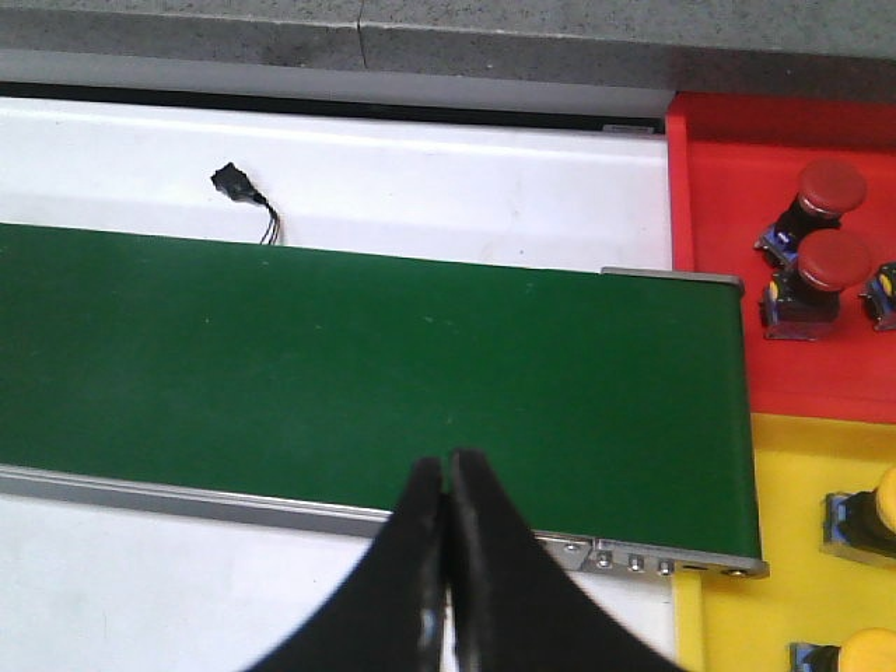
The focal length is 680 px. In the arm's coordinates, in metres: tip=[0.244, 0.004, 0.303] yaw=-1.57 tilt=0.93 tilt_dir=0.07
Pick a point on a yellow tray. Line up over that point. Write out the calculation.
Yellow tray: at (738, 626)
Where the gripper would land: (506, 662)
Error right in the image ≈ 0.118 m
Error up in the image ≈ 0.018 m
Image right, in the arm's axes = (cos(yaw), sin(yaw)) = (cos(-1.57), sin(-1.57)) = (0.001, -1.000)
Image up, in the arm's axes = (-sin(yaw), cos(yaw)) = (1.000, 0.001)
Move = error right × image right + error up × image up = 0.118 × (0.001, -1.000) + 0.018 × (1.000, 0.001) = (0.018, -0.118) m
Target = tip + move = (0.244, 0.004) + (0.018, -0.118) = (0.262, -0.114) m
Length of the move = √(0.018² + (-0.118)²) = 0.119 m
Lined up already (within 0.02 m)? 0.119 ≥ 0.02, so no
